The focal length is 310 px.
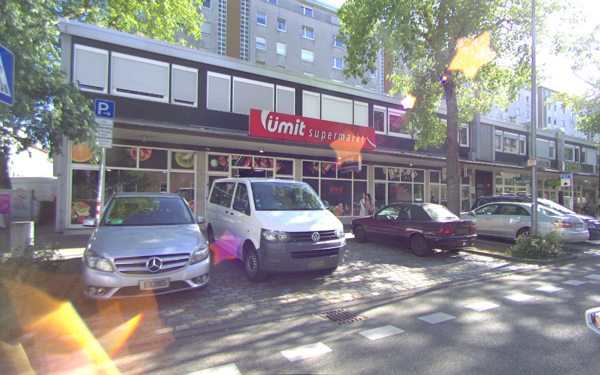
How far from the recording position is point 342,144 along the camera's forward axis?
13.8 metres

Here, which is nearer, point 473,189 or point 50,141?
point 50,141

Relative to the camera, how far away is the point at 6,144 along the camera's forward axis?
20.2 feet

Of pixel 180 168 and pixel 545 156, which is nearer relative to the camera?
pixel 180 168

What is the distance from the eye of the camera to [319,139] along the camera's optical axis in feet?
43.1

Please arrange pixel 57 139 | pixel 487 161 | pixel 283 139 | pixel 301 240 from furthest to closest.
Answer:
pixel 487 161
pixel 283 139
pixel 57 139
pixel 301 240

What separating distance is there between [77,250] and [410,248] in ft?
29.2

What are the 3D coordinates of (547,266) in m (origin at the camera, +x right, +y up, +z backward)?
(5.99, -1.80, -7.50)

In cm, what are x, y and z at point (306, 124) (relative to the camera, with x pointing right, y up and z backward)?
(18, 266, -1296)

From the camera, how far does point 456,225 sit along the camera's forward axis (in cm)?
816

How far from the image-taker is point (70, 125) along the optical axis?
6276 mm

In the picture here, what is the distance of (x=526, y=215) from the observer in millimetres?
10474

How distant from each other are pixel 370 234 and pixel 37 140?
8.59 m

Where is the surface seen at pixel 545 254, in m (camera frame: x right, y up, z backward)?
(6.47, -1.66, -8.21)

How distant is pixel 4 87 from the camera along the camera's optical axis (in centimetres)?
354

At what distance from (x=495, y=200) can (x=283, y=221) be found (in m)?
9.82

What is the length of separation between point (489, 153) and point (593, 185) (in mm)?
18143

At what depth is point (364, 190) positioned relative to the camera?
56.0ft

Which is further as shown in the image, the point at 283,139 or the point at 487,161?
the point at 487,161

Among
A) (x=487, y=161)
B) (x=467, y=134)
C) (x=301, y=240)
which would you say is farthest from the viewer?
(x=467, y=134)

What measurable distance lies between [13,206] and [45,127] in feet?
34.6

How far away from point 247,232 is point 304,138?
768 centimetres

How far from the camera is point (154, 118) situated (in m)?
12.1
